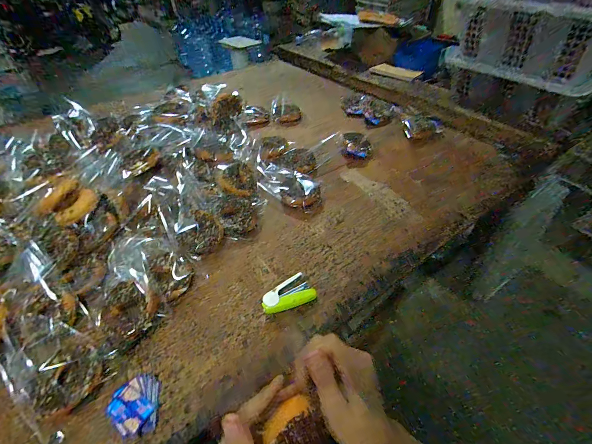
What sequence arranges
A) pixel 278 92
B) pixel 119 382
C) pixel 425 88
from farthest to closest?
pixel 278 92, pixel 425 88, pixel 119 382

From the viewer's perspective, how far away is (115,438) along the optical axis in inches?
13.93

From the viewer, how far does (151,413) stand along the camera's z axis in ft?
1.18

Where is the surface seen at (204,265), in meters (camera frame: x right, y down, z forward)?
(-0.167, 0.080, 0.518)

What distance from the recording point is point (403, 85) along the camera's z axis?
1006mm

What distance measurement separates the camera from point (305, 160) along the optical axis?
734 mm

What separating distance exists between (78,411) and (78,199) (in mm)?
358

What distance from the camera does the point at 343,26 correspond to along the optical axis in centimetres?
126.6

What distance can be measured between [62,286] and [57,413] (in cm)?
18.8

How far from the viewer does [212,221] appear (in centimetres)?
53.6

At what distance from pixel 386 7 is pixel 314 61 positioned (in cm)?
38.9

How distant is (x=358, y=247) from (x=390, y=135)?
18.17 inches

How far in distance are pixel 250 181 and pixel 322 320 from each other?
0.34 metres

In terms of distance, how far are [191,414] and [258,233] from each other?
313 mm

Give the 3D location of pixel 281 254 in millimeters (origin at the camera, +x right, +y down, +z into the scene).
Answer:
(-27, 63, 543)

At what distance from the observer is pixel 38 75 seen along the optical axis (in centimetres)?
114.8

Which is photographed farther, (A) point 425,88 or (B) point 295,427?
(A) point 425,88

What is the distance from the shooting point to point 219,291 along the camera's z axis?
48.9cm

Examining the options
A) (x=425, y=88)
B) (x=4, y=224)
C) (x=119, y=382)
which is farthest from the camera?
(x=425, y=88)

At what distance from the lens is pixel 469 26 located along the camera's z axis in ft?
2.44

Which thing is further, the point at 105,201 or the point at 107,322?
the point at 105,201

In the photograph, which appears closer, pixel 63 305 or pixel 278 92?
pixel 63 305

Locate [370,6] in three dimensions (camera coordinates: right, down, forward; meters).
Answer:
(0.344, -0.988, 1.301)
